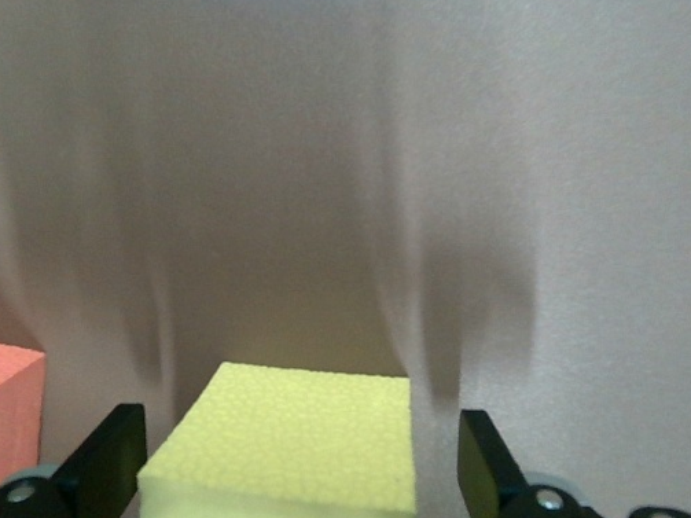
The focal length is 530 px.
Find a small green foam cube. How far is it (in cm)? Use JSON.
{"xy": [287, 462], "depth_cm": 11.8}
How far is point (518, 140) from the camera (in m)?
0.149
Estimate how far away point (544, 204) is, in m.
0.151
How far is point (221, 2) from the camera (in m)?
0.151
